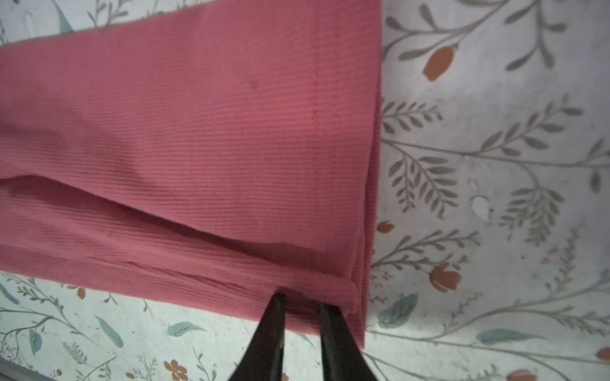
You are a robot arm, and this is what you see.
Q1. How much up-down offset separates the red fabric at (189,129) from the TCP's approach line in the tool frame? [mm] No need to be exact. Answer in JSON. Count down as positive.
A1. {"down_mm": -69}

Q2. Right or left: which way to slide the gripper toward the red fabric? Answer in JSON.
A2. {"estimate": "left"}

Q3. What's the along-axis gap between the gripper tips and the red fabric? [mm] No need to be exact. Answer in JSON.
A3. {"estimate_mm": 20}

